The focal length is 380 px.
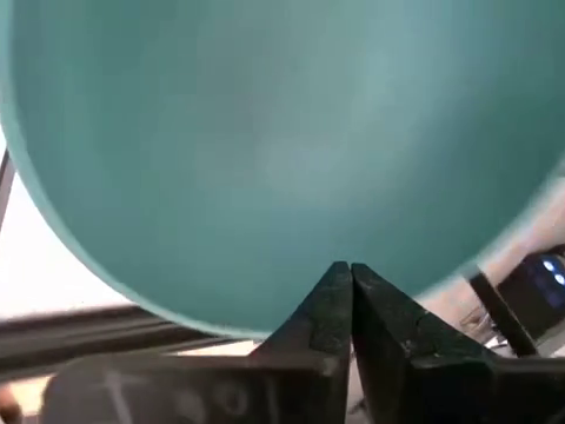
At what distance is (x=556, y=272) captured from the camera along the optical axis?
94.01 inches

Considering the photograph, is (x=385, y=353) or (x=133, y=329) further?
(x=133, y=329)

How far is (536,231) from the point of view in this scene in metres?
2.330

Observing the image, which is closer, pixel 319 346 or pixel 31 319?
pixel 319 346

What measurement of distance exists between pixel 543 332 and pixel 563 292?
1.012 ft

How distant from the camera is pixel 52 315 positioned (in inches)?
12.90

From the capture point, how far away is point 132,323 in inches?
13.93

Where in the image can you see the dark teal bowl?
[299, 140]

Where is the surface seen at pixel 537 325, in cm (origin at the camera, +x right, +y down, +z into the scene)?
(172.8, 77.1, 242.7)

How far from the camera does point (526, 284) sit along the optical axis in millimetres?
2514

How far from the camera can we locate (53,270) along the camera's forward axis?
29.2cm

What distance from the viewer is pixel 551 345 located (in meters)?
2.496

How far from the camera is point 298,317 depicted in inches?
2.83

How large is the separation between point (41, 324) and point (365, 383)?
33.3 centimetres

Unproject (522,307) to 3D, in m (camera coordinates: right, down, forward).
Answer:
(1.692, 0.678, 2.542)

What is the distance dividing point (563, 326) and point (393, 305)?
2.986 metres

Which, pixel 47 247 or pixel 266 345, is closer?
pixel 266 345
